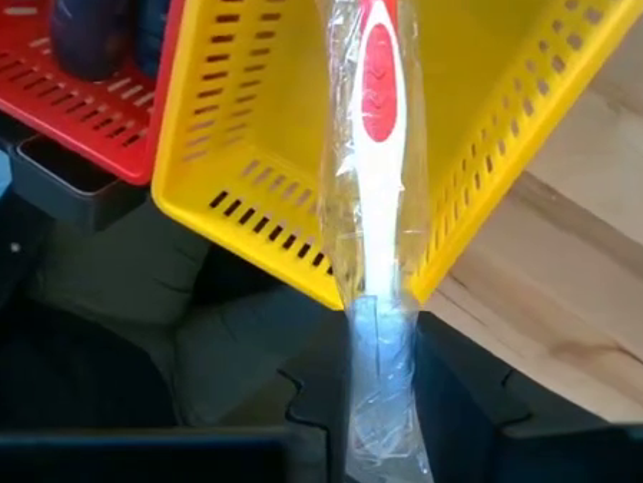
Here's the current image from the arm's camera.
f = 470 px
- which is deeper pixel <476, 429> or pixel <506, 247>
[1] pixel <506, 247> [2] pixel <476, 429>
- 1
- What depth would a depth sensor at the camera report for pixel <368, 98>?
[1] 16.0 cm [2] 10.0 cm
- 2
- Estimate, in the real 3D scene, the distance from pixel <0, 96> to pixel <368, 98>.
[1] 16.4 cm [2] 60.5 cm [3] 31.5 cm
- 1
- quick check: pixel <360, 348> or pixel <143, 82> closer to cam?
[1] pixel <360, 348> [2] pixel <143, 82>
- 1
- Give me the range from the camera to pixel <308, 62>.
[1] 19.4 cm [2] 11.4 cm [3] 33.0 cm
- 1
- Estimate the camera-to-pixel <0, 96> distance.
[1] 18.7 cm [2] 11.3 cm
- 1
